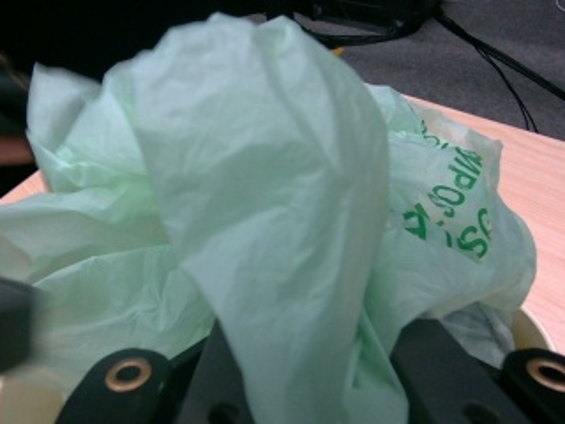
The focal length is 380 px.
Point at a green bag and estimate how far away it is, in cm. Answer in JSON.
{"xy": [272, 202], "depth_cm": 7.1}
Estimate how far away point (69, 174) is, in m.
0.11
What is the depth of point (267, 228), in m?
0.07
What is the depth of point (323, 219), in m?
0.07
